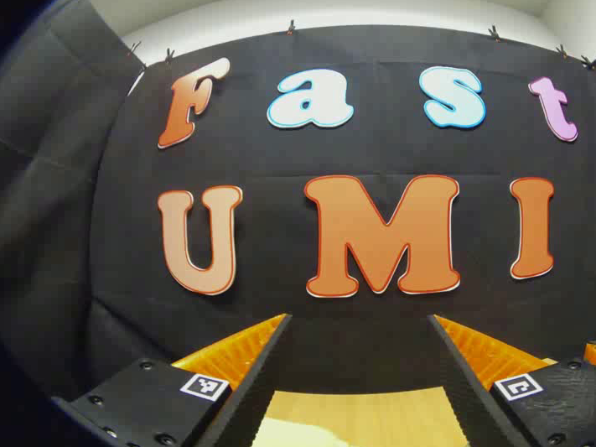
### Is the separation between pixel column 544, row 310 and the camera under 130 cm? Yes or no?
Yes

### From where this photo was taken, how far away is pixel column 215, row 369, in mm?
87 mm.

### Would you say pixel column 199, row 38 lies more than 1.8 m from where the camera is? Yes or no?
No

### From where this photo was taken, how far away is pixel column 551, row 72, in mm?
I'd say 545 mm.

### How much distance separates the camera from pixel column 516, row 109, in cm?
Somewhere near 59.0 cm.

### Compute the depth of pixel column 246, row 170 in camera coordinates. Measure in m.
The depth is 0.750 m.

